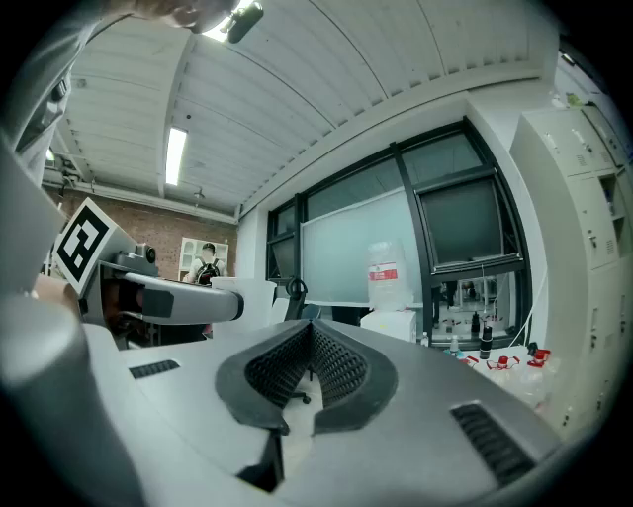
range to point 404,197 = 139.8 cm
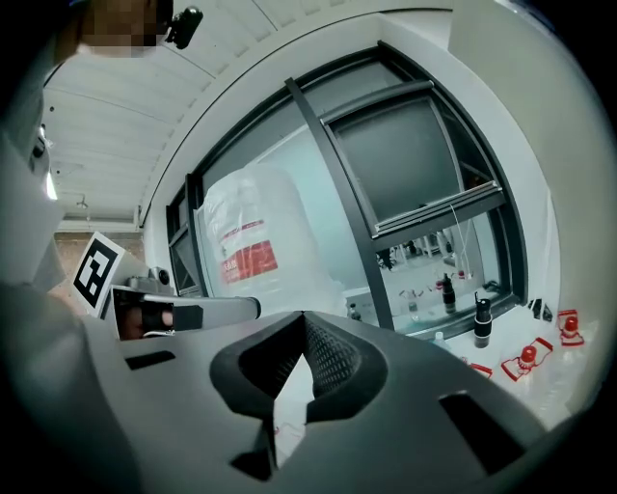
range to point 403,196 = 79.4 cm
